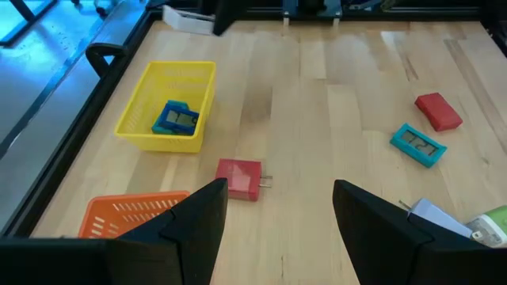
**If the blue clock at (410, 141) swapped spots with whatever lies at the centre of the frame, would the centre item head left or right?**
right

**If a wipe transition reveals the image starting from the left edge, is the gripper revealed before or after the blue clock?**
before

